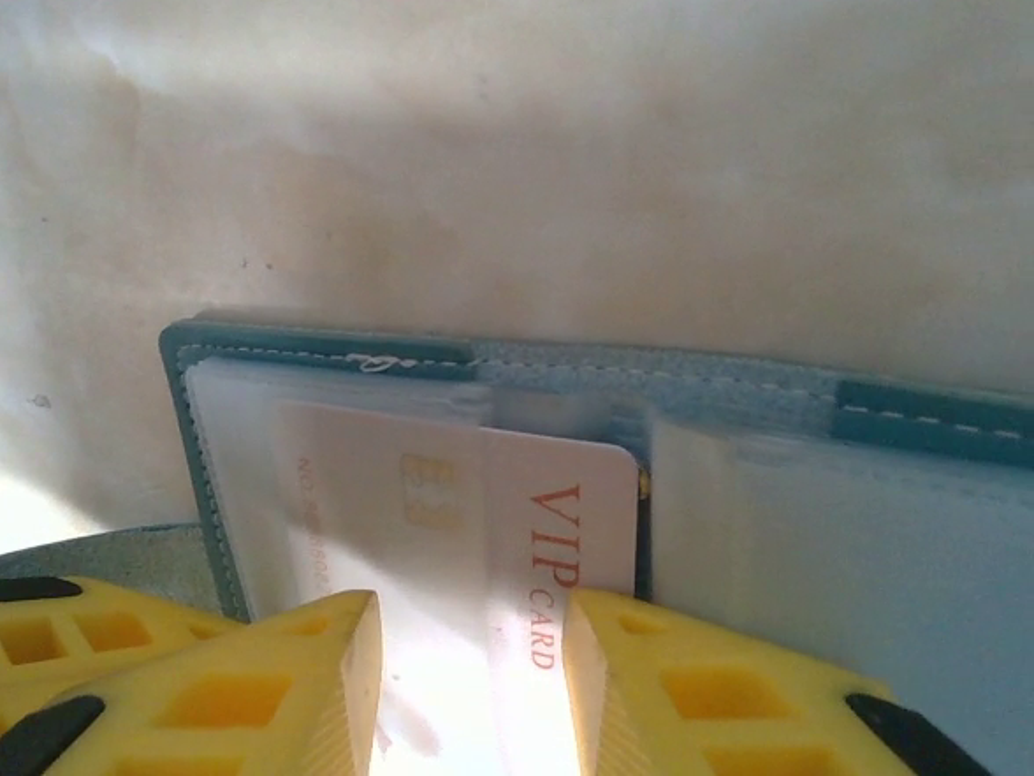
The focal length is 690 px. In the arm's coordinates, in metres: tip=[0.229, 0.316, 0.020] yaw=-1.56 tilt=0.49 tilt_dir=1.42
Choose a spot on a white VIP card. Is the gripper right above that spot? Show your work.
White VIP card: pixel (465, 521)
Going straight down, the gripper lands at: (487, 607)
Error right in the picture ≈ -0.004 m
Error up in the picture ≈ 0.013 m
Picture right, in the arm's axes = (cos(yaw), sin(yaw)) = (cos(-1.56), sin(-1.56)) = (0.011, -1.000)
Picture up, in the arm's axes = (-sin(yaw), cos(yaw)) = (1.000, 0.011)
Move = error right × picture right + error up × picture up = -0.004 × (0.011, -1.000) + 0.013 × (1.000, 0.011) = (0.013, 0.004) m
New position = tip + move = (0.229, 0.316) + (0.013, 0.004) = (0.242, 0.320) m
Distance to move = √(0.013² + 0.004²) = 0.014 m
Lined up (within 0.02 m)? 0.014 < 0.02, so yes
